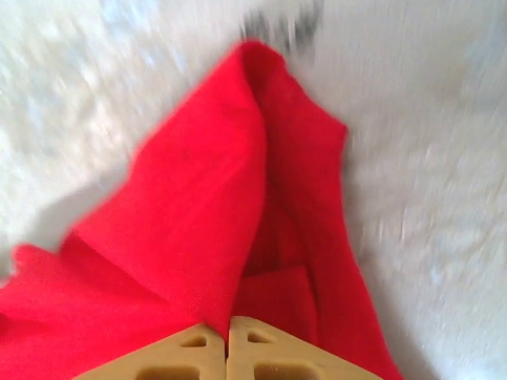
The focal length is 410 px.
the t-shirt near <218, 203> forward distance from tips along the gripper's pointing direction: 5.0 centimetres.
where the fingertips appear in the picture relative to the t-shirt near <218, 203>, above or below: Below.
